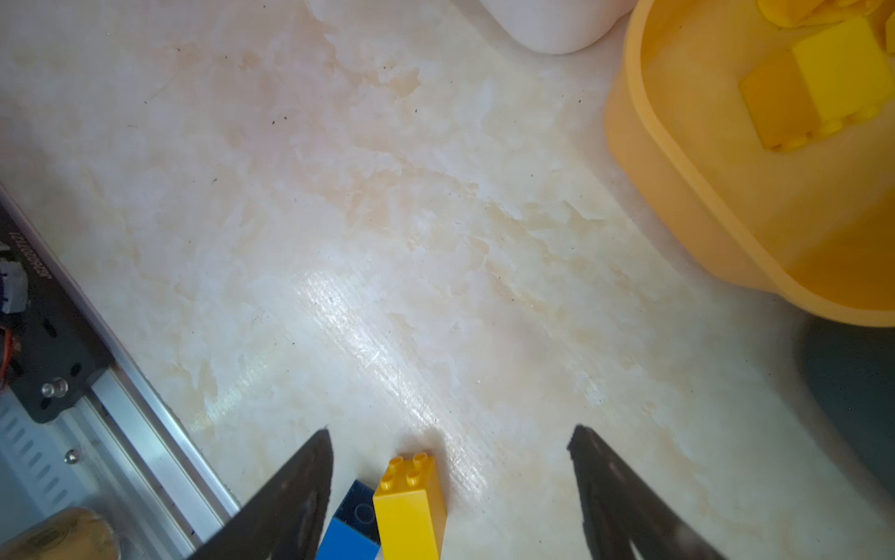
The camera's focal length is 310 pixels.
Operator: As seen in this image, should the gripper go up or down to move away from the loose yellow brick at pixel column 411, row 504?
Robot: up
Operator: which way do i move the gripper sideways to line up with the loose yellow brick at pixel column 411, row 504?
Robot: left
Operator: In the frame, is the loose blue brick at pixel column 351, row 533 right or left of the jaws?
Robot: left
